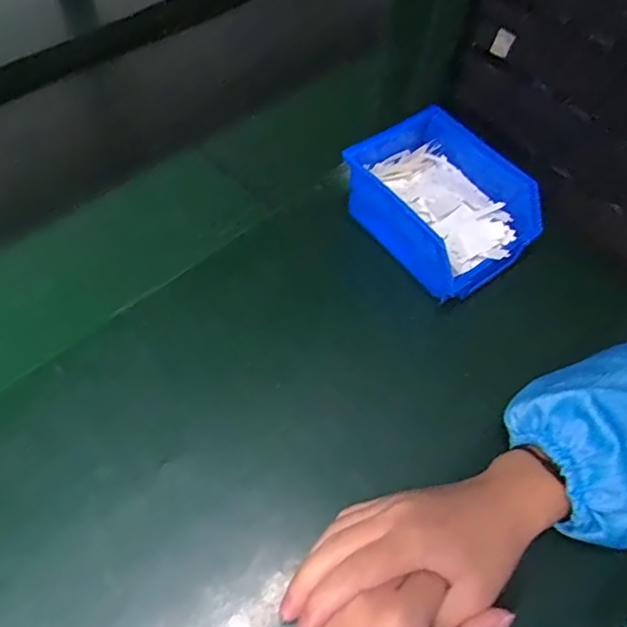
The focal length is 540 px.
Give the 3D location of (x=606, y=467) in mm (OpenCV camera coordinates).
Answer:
(167, 88, 307)

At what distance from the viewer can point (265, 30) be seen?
0.646 metres

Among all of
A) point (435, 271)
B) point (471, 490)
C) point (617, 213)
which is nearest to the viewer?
point (471, 490)

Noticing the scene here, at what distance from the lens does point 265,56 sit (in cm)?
62.1

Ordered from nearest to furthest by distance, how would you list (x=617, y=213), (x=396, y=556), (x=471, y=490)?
(x=396, y=556) < (x=471, y=490) < (x=617, y=213)

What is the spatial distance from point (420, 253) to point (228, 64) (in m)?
0.380

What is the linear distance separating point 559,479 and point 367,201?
9.77 inches

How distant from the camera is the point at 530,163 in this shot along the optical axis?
53.6 cm

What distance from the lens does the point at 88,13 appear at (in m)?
0.963

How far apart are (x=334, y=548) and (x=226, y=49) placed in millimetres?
582

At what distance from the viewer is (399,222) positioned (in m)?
0.420

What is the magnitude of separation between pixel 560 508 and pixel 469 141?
292 millimetres

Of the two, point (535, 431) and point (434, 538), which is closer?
point (434, 538)

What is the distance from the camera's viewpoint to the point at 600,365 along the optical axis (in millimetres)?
365

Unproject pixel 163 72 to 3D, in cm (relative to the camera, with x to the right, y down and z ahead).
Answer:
(-18.1, -29.0, 64.6)

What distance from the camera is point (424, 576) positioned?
0.949 ft

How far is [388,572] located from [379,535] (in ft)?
0.064

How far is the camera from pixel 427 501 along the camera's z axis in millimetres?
312

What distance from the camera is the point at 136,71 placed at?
2.132 feet

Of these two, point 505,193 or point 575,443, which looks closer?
point 575,443

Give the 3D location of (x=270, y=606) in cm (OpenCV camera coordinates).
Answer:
(-2.6, 17.7, 32.5)

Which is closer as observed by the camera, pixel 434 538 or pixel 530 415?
pixel 434 538

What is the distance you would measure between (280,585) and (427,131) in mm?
378
